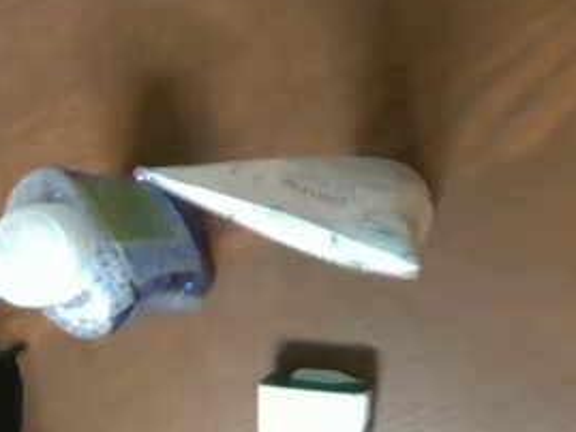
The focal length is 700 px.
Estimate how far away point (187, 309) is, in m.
0.385
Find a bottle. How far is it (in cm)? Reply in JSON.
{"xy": [91, 257], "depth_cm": 29.4}
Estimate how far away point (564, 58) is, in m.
0.367
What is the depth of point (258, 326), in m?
0.390
